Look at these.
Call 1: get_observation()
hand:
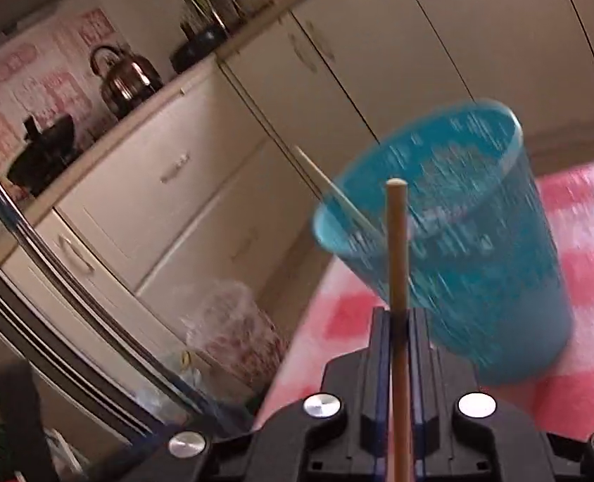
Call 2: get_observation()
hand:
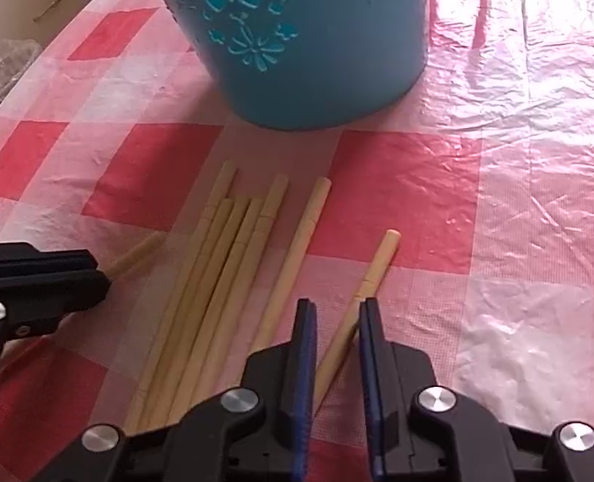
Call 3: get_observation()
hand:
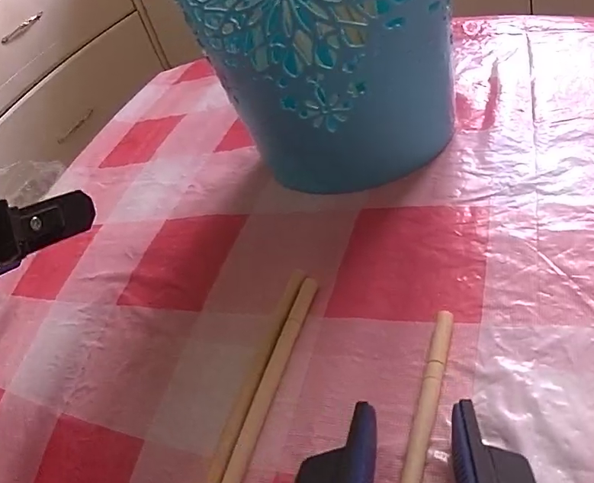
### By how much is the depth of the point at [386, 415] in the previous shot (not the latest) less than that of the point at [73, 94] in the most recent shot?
110.5 centimetres

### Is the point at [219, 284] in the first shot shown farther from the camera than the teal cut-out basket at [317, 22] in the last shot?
Yes

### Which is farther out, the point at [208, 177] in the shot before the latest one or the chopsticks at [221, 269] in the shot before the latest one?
The point at [208, 177] in the shot before the latest one

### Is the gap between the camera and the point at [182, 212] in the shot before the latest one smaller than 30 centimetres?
Yes

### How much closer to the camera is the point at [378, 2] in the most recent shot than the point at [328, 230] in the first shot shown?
9.8 centimetres

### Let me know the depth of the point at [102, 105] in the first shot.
169.1 centimetres

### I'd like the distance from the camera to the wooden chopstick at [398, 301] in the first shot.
11.4 centimetres

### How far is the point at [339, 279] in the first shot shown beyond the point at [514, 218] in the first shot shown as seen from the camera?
29.5 centimetres

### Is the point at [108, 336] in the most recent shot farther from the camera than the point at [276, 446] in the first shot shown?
Yes

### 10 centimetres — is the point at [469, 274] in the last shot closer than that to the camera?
No

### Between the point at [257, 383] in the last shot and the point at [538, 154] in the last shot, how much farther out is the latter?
3.4 centimetres

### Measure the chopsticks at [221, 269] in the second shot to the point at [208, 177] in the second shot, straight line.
4.4 centimetres

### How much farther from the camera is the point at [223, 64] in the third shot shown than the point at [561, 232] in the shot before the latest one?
5.8 centimetres

